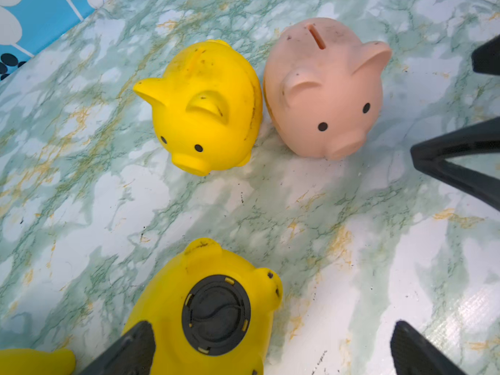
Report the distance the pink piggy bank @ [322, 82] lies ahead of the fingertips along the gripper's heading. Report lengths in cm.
13.2 cm
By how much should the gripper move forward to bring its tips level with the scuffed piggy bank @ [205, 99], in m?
0.129 m
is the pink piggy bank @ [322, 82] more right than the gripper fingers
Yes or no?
yes
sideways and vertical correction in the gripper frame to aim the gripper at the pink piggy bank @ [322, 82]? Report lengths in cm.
right 4.0 cm, up 7.6 cm
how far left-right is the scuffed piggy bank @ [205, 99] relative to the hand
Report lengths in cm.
left 4.5 cm
